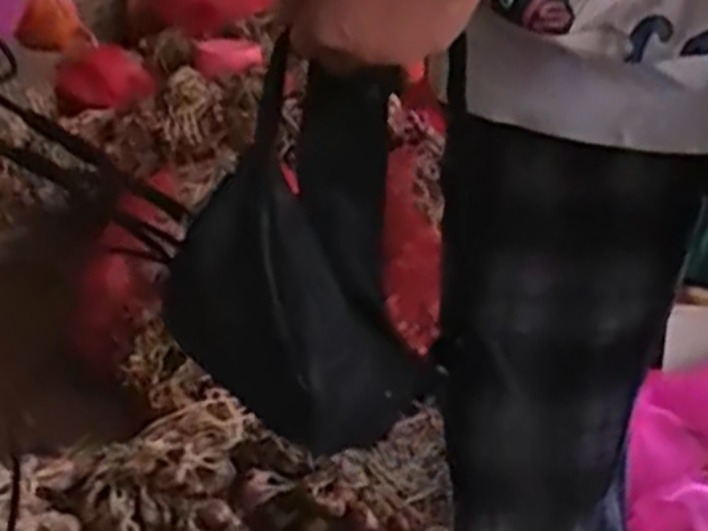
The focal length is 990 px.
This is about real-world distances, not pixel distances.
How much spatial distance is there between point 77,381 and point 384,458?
0.595 metres

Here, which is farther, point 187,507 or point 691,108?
point 187,507

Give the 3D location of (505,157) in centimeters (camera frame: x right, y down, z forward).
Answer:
(9.5, -6.8, 62.0)

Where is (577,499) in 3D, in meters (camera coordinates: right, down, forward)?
(0.156, 0.164, 0.685)

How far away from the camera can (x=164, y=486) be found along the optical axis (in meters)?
1.084

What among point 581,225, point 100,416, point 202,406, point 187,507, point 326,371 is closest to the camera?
point 326,371

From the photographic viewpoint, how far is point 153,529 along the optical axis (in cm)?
106.3

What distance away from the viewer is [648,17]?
483 millimetres

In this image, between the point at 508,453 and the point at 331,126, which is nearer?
the point at 331,126

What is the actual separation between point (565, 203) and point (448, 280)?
107 millimetres

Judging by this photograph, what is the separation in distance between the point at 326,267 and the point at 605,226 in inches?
7.47

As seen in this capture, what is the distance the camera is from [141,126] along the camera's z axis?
218.9 centimetres

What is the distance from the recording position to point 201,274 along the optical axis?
51.5cm

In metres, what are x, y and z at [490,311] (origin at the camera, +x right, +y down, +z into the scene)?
(0.091, 0.031, 0.655)

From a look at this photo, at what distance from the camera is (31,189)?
1993mm

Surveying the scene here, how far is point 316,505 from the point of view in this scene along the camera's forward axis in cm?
111.2

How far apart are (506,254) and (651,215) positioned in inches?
3.75

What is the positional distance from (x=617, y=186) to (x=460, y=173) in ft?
0.321

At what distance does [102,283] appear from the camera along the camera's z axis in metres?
1.428

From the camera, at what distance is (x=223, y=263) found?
0.513 metres

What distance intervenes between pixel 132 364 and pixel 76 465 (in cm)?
29.9

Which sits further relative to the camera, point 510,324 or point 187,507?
point 187,507

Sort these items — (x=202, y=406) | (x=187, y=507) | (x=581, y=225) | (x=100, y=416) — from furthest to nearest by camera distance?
(x=100, y=416) > (x=202, y=406) > (x=187, y=507) > (x=581, y=225)
